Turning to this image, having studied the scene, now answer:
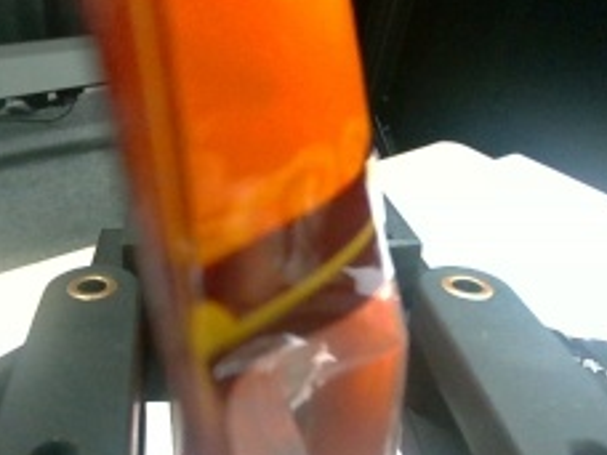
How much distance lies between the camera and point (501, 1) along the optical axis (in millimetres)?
1226

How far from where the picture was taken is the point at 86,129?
1.99m

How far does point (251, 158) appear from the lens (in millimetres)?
63

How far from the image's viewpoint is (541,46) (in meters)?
1.18

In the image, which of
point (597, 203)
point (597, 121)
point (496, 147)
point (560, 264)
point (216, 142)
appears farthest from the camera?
point (496, 147)

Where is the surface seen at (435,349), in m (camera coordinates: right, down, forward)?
(0.016, 0.015, 0.075)

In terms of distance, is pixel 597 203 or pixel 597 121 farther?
pixel 597 121

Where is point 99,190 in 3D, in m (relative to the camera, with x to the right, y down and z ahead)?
(-0.618, -0.113, 1.679)

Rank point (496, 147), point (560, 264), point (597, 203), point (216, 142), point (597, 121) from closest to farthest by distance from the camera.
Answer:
point (216, 142), point (560, 264), point (597, 203), point (597, 121), point (496, 147)

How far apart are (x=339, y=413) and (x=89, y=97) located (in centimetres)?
235.5

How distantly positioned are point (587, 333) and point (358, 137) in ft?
1.37

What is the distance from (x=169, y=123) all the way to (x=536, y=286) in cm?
45.6

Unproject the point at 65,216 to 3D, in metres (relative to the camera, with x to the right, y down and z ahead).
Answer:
(-0.668, -0.030, 1.538)

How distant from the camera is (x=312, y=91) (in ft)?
0.21

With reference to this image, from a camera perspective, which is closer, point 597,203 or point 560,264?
point 560,264

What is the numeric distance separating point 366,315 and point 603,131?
116.4 cm

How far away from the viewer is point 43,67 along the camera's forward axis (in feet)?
5.14

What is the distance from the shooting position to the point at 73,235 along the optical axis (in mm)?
1480

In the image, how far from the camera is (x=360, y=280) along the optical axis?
0.232ft

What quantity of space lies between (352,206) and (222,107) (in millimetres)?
20

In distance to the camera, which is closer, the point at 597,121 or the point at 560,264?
the point at 560,264

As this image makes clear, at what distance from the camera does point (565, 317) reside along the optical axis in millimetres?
445

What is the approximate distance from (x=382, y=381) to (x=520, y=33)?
4.172ft
